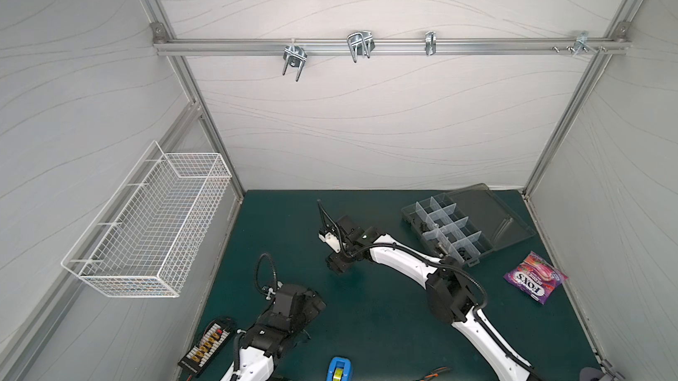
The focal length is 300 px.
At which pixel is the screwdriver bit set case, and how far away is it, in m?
(217, 330), 0.861 m
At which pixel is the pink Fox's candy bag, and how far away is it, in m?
(537, 278), 0.966 m
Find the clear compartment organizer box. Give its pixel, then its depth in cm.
(470, 219), 110.8 cm
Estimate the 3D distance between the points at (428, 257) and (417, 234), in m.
0.381
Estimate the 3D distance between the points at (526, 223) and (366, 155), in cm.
65.3
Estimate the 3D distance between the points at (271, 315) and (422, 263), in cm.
34.4
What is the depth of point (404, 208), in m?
1.133
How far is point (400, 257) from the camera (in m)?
0.709
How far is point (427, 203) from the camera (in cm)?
117.2
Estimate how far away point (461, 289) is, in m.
0.672
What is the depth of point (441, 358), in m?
0.830
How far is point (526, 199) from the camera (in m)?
1.276
